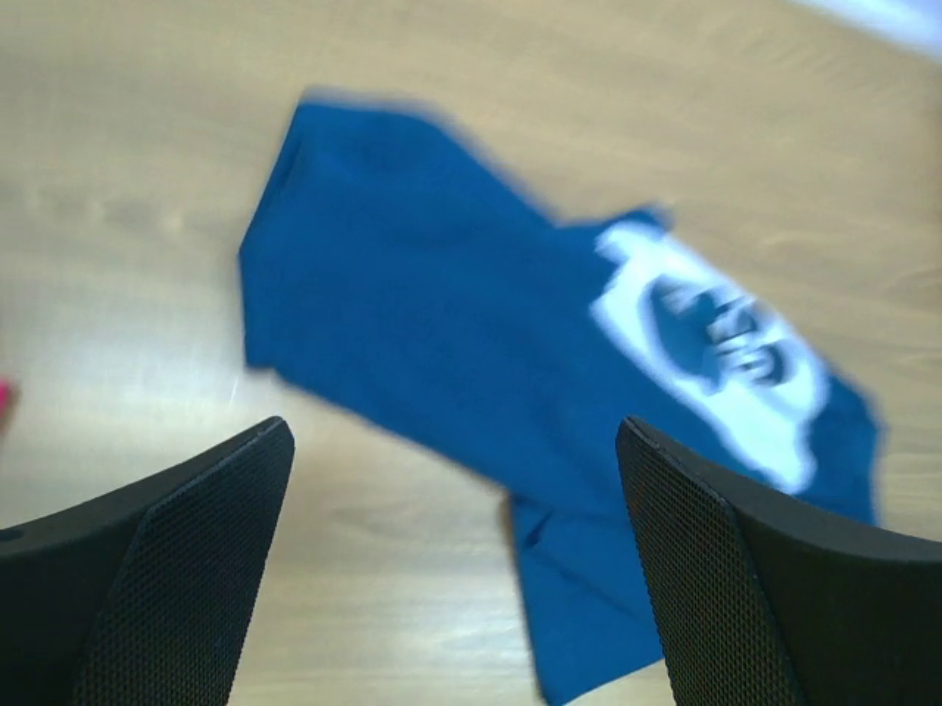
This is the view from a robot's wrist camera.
<question>From the wrist camera, does the navy cloth at (417, 294) show up left or right of the gripper?</question>
<answer>Left, that's it.</answer>
<question>how far forward along the tool axis is the navy cloth at (417, 294) relative to the finger tips
A rough figure will do.</question>
<answer>15 centimetres from the fingertips.</answer>
